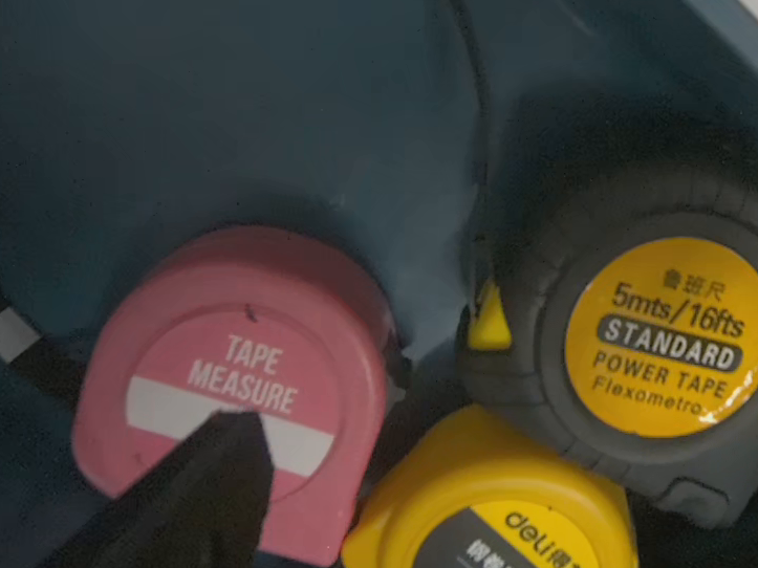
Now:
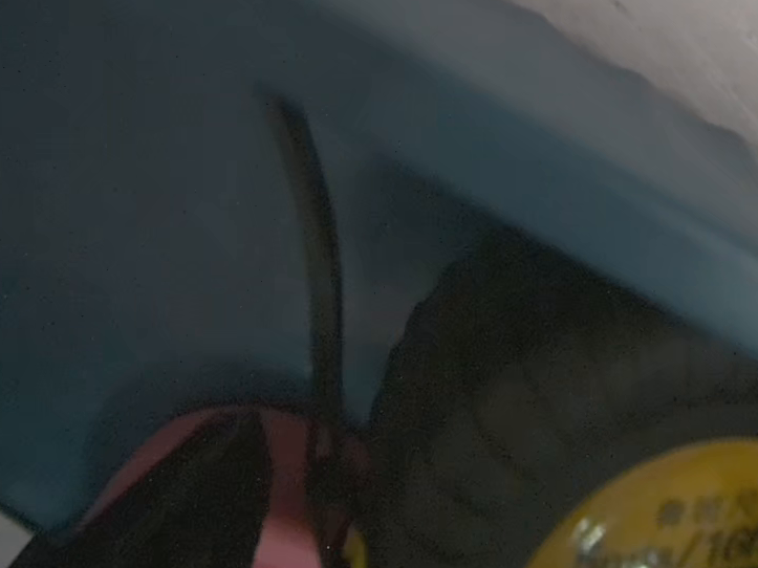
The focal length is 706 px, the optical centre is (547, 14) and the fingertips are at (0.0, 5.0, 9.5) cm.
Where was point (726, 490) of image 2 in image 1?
[705, 276]
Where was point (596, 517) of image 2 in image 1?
[630, 265]
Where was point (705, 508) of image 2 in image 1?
[692, 284]
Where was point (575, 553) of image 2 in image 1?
[615, 286]
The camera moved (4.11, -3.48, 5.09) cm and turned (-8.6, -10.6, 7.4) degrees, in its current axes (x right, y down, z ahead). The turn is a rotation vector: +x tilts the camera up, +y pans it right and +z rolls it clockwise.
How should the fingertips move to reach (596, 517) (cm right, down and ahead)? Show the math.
Same point in image 1: (630, 265)
Lens distortion: small
With the camera's turn undone = (630, 265) rotated by (8.6, 10.6, -7.4) degrees = (786, 138)
Disparity in y = 138 - 517 = -379 px
Pixels from centre = 138 - 14 = 124 px
Depth = (focal length * move down - pixels from centre * move ahead) / disparity = (706 * (-3.48) - 124 * 5.09) / (-379) = (-2456.88 - 631.16) / (-379) = -3088.04 / (-379) = 8.1 cm
Right of the camera ~ 0.5 cm
Down from the camera ~ 5.4 cm
From the fingertips = (right, down, depth) - fingertips = (0.5, 5.4, 8.1) - (0.0, 5.0, 9.5) = (0.5, 0.4, -1.4) cm
If I closed now, would that point be between the fingertips? yes
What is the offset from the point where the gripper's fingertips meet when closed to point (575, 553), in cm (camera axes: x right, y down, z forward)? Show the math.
Same point in image 1: (615, 286)
Lens distortion: small
With the camera's turn undone = (615, 286) rotated by (8.6, 10.6, -7.4) degrees = (773, 159)
Disparity in y = 159 - 553 = -394 px
Pixels from centre = 159 - 14 = 145 px
Depth = (focal length * move down - pixels from centre * move ahead) / disparity = (706 * (-3.48) - 145 * 5.09) / (-394) = (-2456.88 - 738.05) / (-394) = -3194.93 / (-394) = 8.1 cm
Right of the camera ~ 0.3 cm
Down from the camera ~ 5.8 cm
From the fingertips = (right, down, depth) - fingertips = (0.3, 5.8, 8.1) - (0.0, 5.0, 9.5) = (0.3, 0.8, -1.4) cm
If I closed now, would that point be between the fingertips? yes
